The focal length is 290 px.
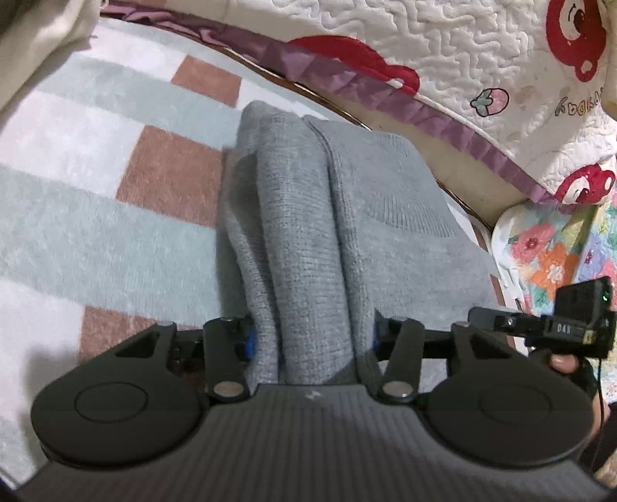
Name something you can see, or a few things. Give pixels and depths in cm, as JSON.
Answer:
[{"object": "rug", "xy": [116, 216], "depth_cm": 13.7}, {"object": "grey sweater", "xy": [309, 239], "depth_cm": 12.1}]

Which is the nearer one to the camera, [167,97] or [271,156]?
[271,156]

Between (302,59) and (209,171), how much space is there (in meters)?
0.242

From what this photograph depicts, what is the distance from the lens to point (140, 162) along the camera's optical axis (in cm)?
16.1

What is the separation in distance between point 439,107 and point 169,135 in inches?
14.92

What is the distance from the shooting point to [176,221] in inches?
6.29

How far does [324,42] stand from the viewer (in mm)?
311

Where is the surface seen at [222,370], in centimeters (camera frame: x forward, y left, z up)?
(7.0, 2.4, -3.5)

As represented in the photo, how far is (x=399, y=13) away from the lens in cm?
27.5

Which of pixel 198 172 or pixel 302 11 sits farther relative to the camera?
pixel 302 11

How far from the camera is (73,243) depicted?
11.4 centimetres

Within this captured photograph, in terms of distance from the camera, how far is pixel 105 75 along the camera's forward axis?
167mm

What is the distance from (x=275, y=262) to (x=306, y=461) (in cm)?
8.3

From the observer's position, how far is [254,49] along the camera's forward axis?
0.315m

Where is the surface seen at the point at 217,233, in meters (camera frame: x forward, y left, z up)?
(0.173, 0.057, 0.004)

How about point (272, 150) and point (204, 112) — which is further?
point (204, 112)

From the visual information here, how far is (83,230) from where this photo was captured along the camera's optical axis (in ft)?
0.396

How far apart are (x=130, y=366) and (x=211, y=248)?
0.108m
